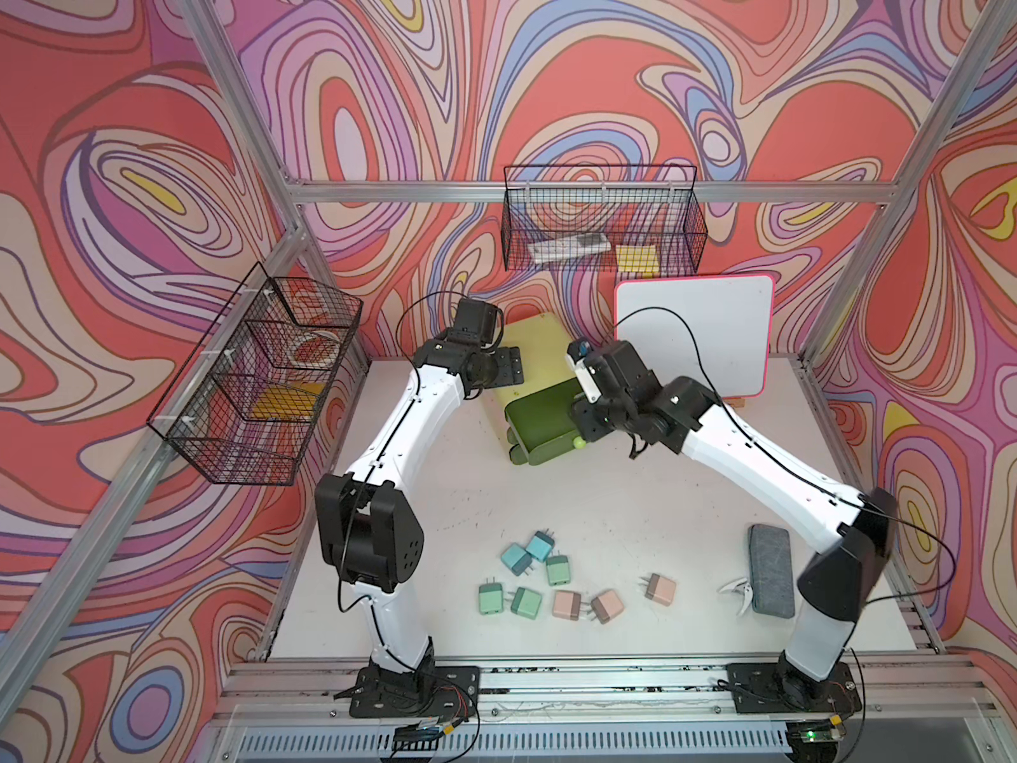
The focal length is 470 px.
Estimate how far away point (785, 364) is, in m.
1.220
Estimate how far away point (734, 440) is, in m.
0.510
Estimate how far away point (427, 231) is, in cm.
99.5
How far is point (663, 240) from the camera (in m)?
1.023
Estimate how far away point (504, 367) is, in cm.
79.6
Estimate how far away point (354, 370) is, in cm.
123.7
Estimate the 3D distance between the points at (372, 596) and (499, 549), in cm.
38.3
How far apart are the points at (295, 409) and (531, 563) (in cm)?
49.0
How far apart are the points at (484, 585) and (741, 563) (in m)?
0.485
